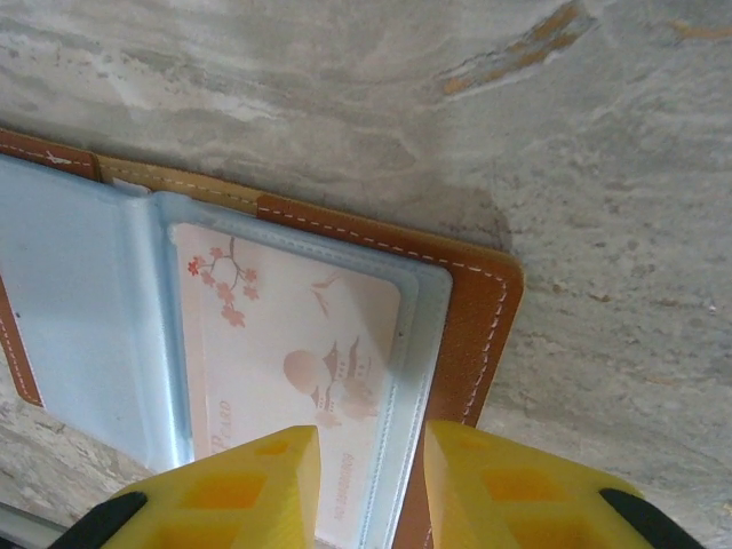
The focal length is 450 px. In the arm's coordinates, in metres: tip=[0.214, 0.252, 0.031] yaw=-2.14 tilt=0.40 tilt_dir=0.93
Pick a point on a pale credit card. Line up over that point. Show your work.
Pale credit card: pixel (288, 332)
Where the gripper would land: (387, 416)
Offset right in the image ≈ -0.024 m
Offset up in the image ≈ 0.018 m
Image right, in the arm's axes = (cos(yaw), sin(yaw)) = (cos(-2.14), sin(-2.14)) = (-0.539, -0.842)
Image up, in the arm's axes = (-sin(yaw), cos(yaw)) = (0.842, -0.539)
Move = offset right × image right + offset up × image up = -0.024 × (-0.539, -0.842) + 0.018 × (0.842, -0.539) = (0.028, 0.011) m
New position = tip + move = (0.214, 0.252) + (0.028, 0.011) = (0.242, 0.263) m
Length of the move = √(0.028² + 0.011²) = 0.030 m
Already lined up (within 0.02 m)? 0.030 ≥ 0.02, so no
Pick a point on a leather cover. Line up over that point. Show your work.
Leather cover: pixel (486, 277)
Where the gripper would land: (387, 416)
Offset right in the image ≈ 0.019 m
Offset up in the image ≈ 0.036 m
Image right, in the arm's axes = (cos(yaw), sin(yaw)) = (cos(-2.14), sin(-2.14)) = (-0.539, -0.842)
Image up, in the arm's axes = (-sin(yaw), cos(yaw)) = (0.842, -0.539)
Move = offset right × image right + offset up × image up = 0.019 × (-0.539, -0.842) + 0.036 × (0.842, -0.539) = (0.020, -0.035) m
New position = tip + move = (0.214, 0.252) + (0.020, -0.035) = (0.234, 0.217) m
Length of the move = √(0.020² + (-0.035)²) = 0.040 m
Already lined up (within 0.02 m)? 0.040 ≥ 0.02, so no
